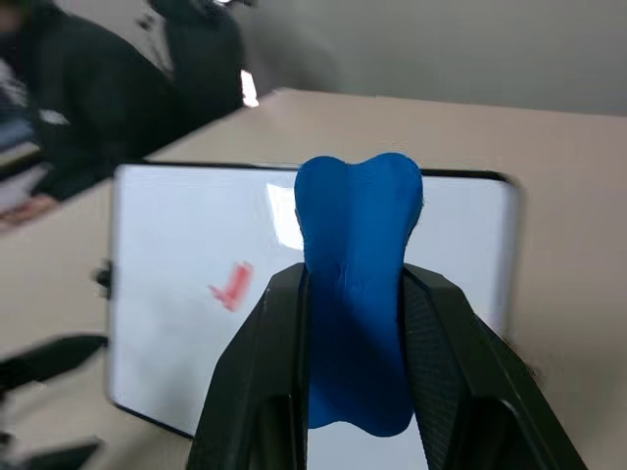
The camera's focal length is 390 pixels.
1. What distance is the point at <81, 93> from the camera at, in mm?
Roughly 925 millimetres from the viewpoint.
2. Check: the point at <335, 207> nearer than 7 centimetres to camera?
No.
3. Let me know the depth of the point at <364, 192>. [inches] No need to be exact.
Somewhere near 4 inches.
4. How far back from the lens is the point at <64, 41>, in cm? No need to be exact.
That's 92 centimetres.
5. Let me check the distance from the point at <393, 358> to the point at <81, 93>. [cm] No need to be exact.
roughly 108 centimetres
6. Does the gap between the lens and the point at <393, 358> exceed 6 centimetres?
Yes.
